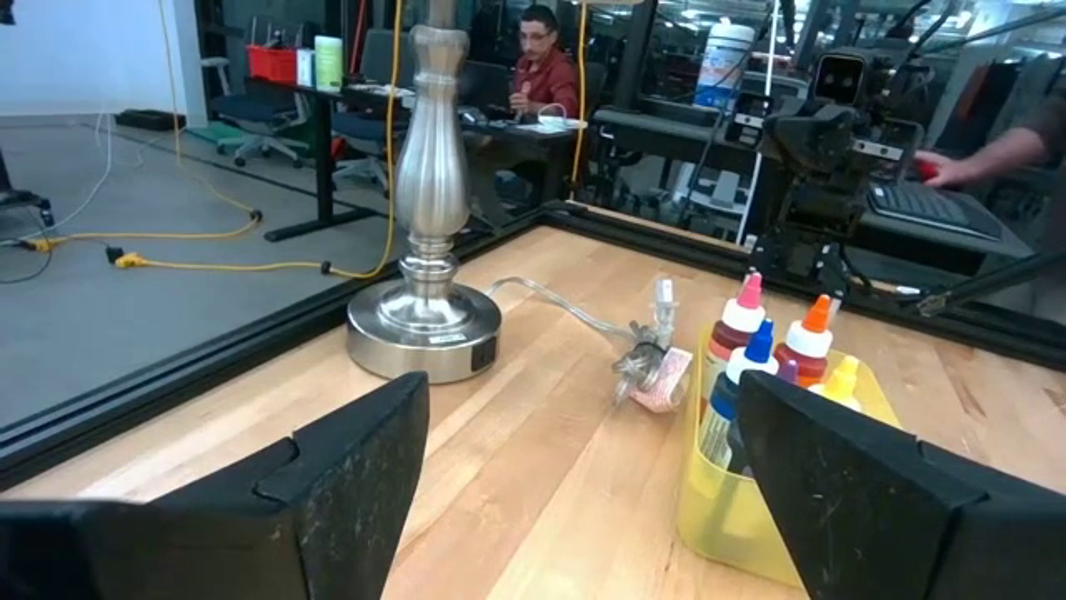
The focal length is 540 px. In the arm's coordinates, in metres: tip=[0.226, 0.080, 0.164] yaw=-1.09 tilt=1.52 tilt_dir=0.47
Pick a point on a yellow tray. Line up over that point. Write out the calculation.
Yellow tray: pixel (727, 527)
Going straight down, the gripper lands: below the image
Error right in the image ≈ 0.110 m
Error up in the image ≈ 0.114 m
Image right, in the arm's axes = (cos(yaw), sin(yaw)) = (cos(-1.09), sin(-1.09)) = (0.462, -0.887)
Image up, in the arm's axes = (-sin(yaw), cos(yaw)) = (0.887, 0.462)
Move = error right * image right + error up * image up = 0.110 * (0.462, -0.887) + 0.114 * (0.887, 0.462) = (0.152, -0.045) m
Goal = tip + move = (0.226, 0.080) + (0.152, -0.045) = (0.378, 0.035) m
Distance to move = sqrt(0.152^2 + (-0.045)^2) = 0.159 m
Lined up before the move (within 0.02 m)? 0.159 >= 0.02, so no
